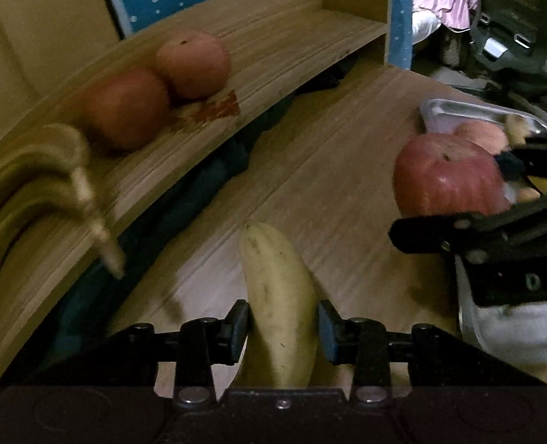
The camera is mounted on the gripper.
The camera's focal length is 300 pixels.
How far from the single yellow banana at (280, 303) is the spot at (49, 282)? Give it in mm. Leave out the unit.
154

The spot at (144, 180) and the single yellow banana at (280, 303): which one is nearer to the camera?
single yellow banana at (280, 303)

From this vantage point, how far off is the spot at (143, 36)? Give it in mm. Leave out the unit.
213

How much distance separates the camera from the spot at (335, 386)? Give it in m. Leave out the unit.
0.167

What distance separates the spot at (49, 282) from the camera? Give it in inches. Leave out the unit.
6.2

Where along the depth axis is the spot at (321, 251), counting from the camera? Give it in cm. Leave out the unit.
22.2

